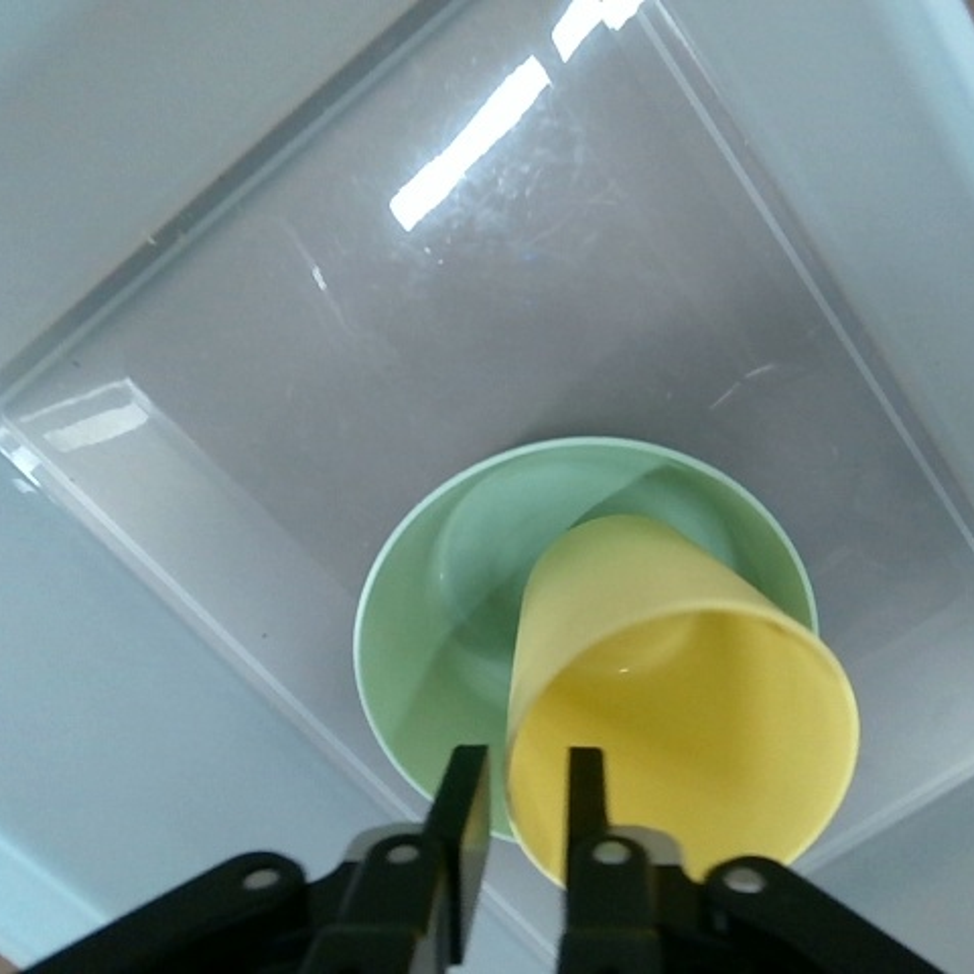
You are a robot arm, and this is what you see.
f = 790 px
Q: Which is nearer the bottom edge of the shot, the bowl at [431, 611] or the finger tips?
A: The finger tips.
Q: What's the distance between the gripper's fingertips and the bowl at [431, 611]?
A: 8.9 cm.
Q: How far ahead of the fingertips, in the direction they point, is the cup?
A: 6.3 cm.
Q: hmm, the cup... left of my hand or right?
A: Right.
